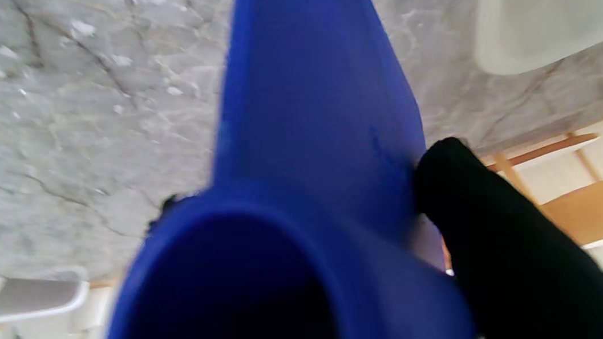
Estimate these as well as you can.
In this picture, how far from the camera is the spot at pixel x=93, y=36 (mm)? Roughly 151 mm.
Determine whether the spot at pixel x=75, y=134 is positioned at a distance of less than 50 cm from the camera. yes
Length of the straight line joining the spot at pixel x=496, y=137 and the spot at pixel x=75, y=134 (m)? About 0.367 m apart.
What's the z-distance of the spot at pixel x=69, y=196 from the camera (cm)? It's 27.2 cm away.
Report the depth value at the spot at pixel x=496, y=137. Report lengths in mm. That's 318 mm.
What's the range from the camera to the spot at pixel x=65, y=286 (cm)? The depth is 49.8 cm.
